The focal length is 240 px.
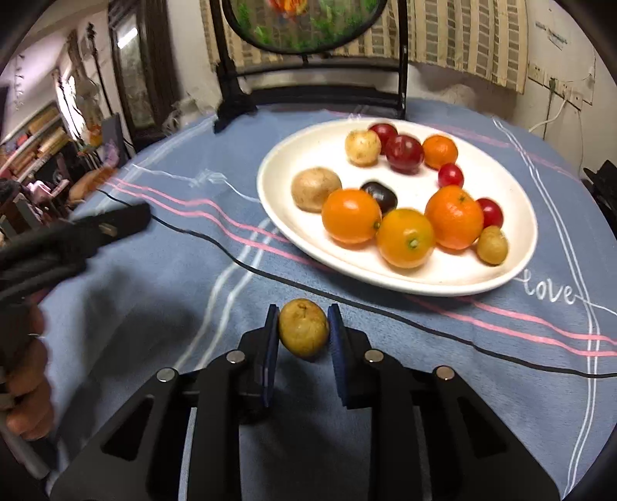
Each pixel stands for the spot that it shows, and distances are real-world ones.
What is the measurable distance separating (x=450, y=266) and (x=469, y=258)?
2.0cm

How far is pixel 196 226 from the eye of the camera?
0.193m

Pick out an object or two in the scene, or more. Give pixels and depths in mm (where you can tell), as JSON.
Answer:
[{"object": "white oval plate", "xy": [516, 266]}, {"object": "small round yellow-brown fruit", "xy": [303, 328], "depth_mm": 107}]

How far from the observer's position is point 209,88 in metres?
1.073

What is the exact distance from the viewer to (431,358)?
10.9 centimetres

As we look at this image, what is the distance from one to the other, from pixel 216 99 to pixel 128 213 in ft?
4.669

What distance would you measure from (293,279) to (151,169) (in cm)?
32.3

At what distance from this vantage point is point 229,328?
5.37 inches

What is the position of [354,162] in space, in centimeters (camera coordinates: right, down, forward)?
(5.3, -9.7, 24.1)

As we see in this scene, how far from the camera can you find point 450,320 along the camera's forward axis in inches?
4.83

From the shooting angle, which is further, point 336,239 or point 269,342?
point 336,239

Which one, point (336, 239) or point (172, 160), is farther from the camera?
point (172, 160)

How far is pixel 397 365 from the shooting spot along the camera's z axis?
0.070 metres

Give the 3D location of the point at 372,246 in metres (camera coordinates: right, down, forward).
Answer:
(0.046, -0.004, 0.159)

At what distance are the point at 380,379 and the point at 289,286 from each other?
98mm

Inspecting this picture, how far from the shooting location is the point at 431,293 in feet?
0.336

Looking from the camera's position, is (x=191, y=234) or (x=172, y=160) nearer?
(x=191, y=234)

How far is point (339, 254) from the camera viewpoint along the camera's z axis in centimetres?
15.6
